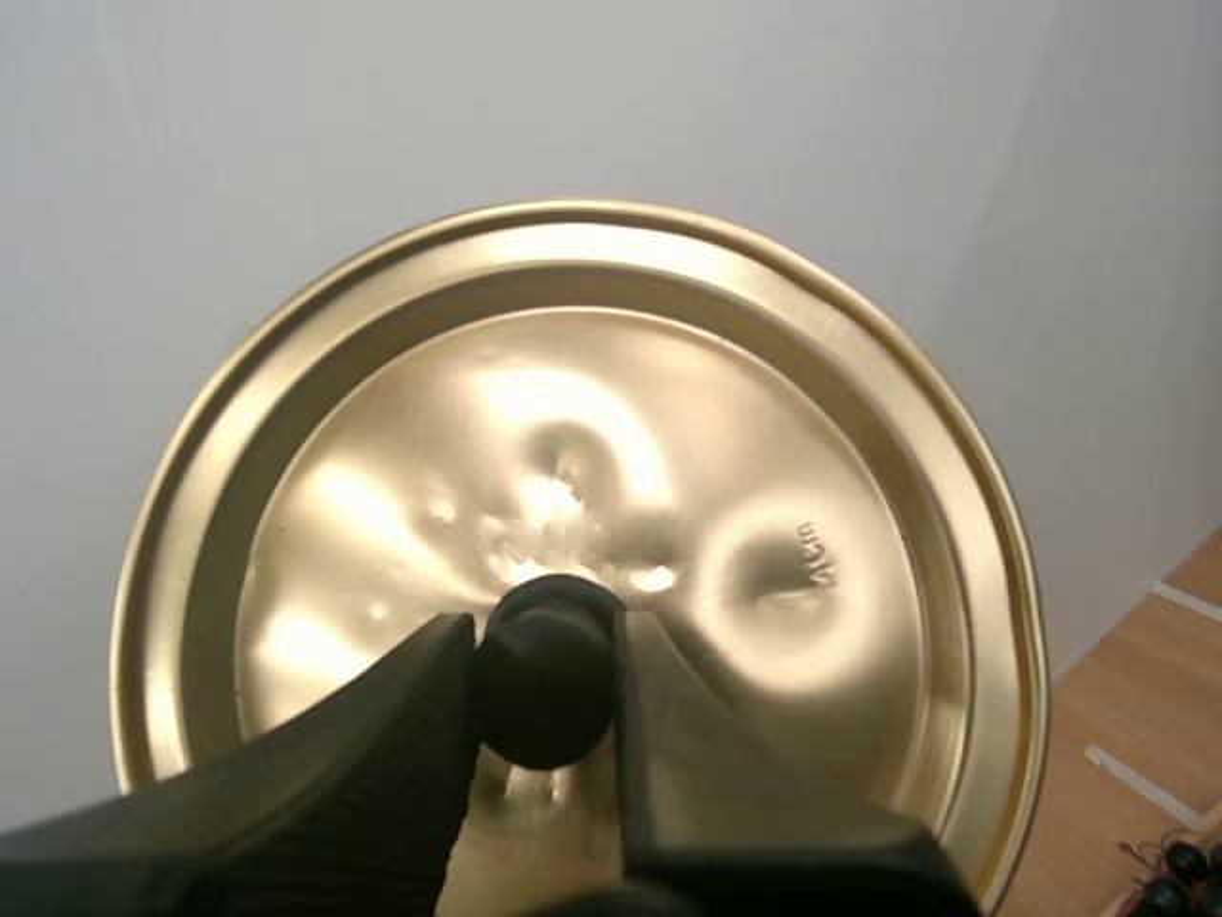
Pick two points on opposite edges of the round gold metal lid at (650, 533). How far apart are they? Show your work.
True span ≈ 16.2 cm
Opposite edges: (163, 465), (1033, 587)
Span in the image = sqrt((1033 - 163)^2 + (587 - 465)^2) = 879 px
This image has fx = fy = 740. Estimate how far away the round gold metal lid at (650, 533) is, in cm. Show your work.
Depth = focal length * true span / span in the image = 740 * 16.2 / 879 = 13.6 cm
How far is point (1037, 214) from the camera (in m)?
0.469
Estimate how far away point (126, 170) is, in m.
0.270
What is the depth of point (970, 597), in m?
0.130
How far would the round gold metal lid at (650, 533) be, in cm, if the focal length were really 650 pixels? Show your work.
Depth = focal length * true span / span in the image = 650 * 16.2 / 879 = 12.0 cm
